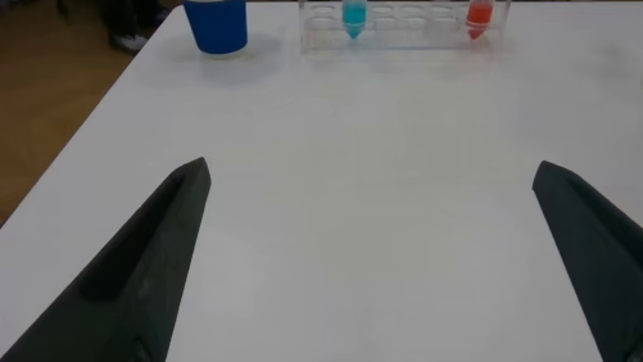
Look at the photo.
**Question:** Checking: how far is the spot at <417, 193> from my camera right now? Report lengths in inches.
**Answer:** 12.5 inches

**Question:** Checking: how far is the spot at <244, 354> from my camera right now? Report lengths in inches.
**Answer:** 9.0 inches

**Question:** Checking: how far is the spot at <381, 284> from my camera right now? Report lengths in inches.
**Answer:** 10.2 inches

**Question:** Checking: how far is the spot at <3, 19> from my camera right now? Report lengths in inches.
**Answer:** 99.9 inches

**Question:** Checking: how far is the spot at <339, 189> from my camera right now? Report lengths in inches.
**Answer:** 12.7 inches

